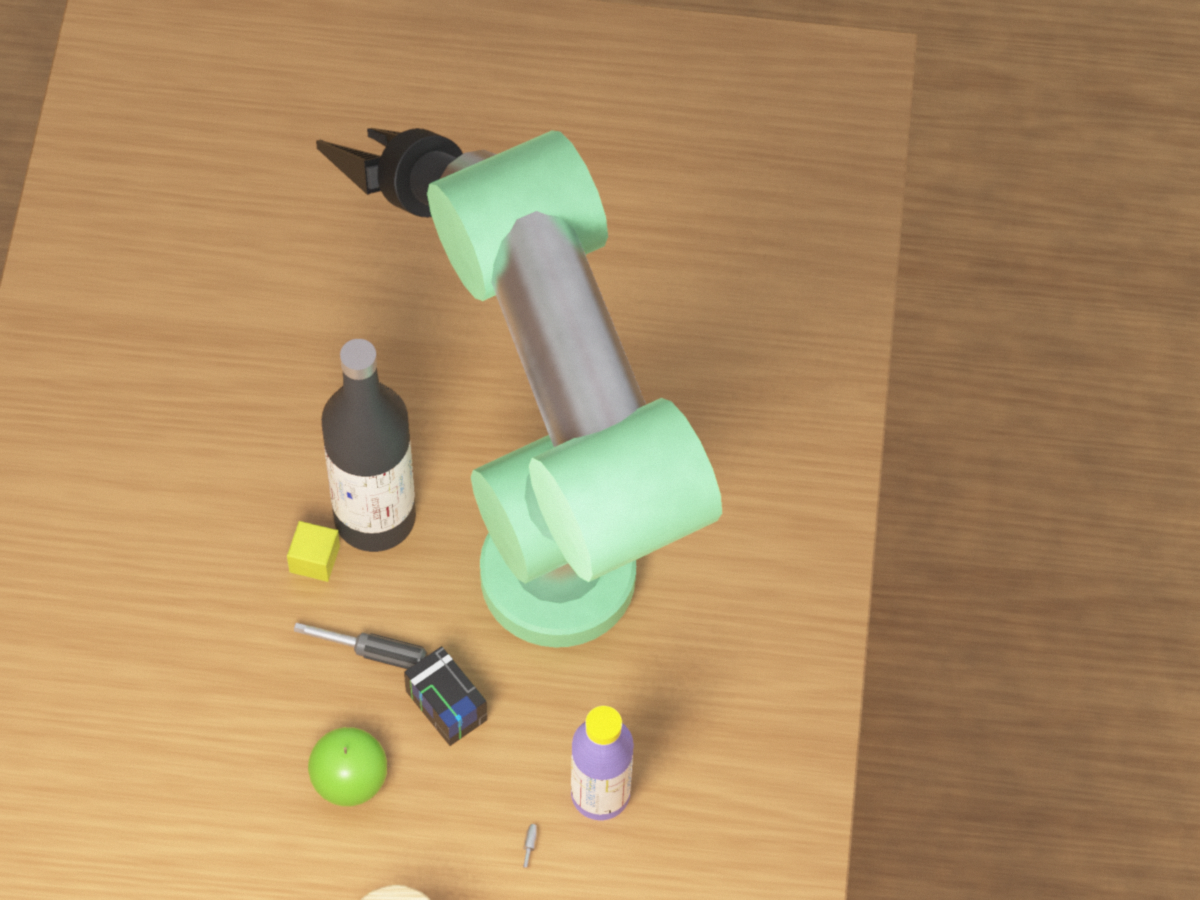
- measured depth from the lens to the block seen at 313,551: 285 centimetres.
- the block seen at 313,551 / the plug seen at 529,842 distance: 33 centimetres.
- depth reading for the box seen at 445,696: 278 centimetres.
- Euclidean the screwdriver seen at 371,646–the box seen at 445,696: 9 centimetres.
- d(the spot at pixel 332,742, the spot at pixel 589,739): 24 centimetres.
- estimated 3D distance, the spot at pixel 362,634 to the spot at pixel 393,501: 12 centimetres.
